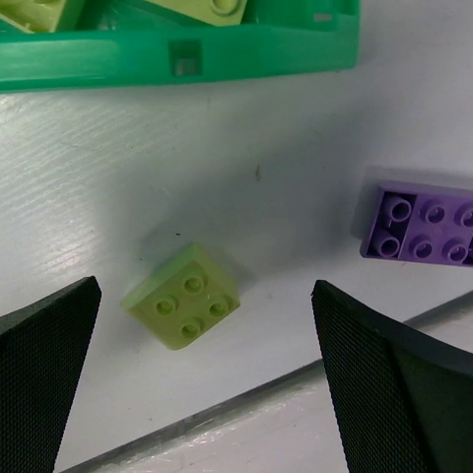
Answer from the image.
**Question:** Where would the tray located at [102, 60] land, bottom or top, once the image is given a quarter-turn counterclockwise?
(a) bottom
(b) top
**Answer:** a

**Question:** If this photo were flipped top to bottom, which half would the part of the tray located at [102, 60] appear in, left or right?
(a) left
(b) right
**Answer:** a

